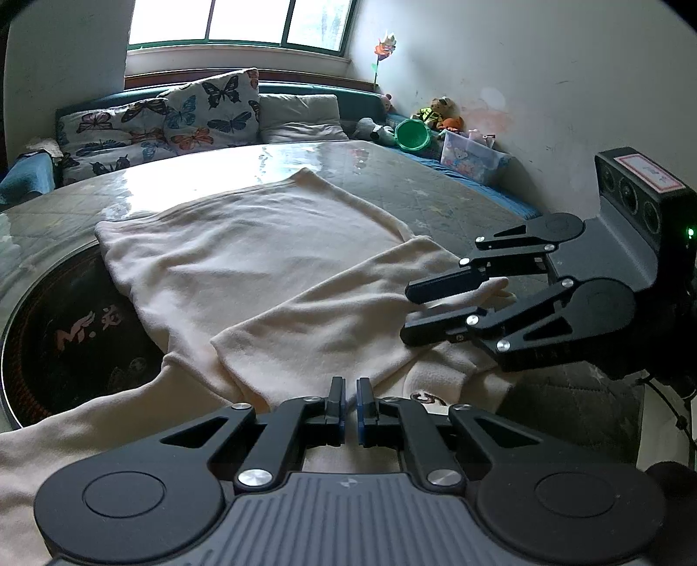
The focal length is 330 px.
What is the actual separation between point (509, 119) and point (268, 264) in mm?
2147

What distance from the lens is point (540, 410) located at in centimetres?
19.7

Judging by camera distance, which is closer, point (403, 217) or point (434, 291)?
point (434, 291)

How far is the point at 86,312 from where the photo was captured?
0.614 ft

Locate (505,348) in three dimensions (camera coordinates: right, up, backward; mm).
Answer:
(81, -22, -154)

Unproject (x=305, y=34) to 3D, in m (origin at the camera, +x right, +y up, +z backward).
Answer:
(-0.400, 2.441, -2.122)

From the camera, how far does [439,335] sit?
0.198m

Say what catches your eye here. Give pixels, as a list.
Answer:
- glass-topped counter [436, 183]

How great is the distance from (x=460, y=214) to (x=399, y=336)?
31.9cm

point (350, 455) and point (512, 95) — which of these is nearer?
point (350, 455)

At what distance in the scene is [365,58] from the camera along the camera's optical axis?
230.5cm

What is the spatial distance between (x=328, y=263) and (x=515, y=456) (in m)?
0.229

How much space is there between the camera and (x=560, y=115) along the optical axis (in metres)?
1.393

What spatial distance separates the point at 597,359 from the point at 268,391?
17.7 centimetres

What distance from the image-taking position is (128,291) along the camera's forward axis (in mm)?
200

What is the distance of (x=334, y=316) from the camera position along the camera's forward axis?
8.52 inches

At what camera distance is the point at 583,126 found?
1312 millimetres

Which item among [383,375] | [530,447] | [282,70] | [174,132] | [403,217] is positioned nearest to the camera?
[530,447]
